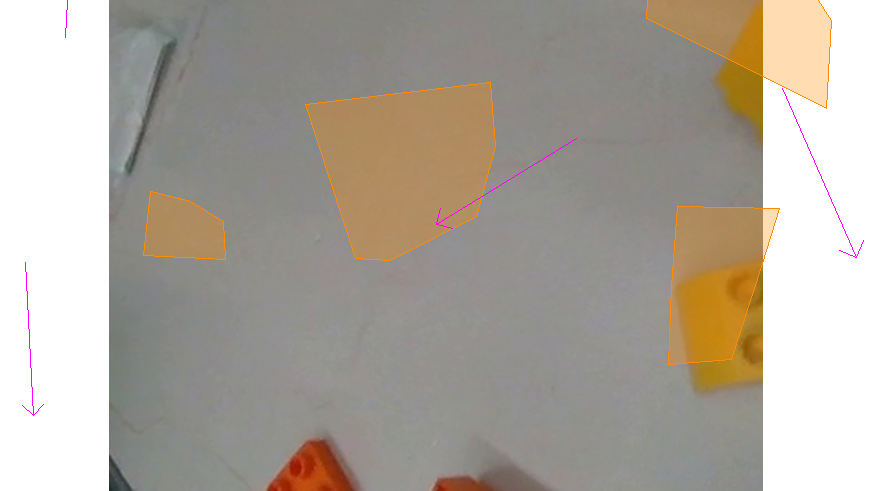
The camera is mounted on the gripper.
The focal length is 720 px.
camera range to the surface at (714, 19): 9 inches
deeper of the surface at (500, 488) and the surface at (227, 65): The surface at (227, 65)
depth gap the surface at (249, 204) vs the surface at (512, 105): 3 inches
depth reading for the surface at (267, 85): 15 inches
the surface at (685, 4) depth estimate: 10 inches
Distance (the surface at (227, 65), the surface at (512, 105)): 8 inches
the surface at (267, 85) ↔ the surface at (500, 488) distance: 9 inches
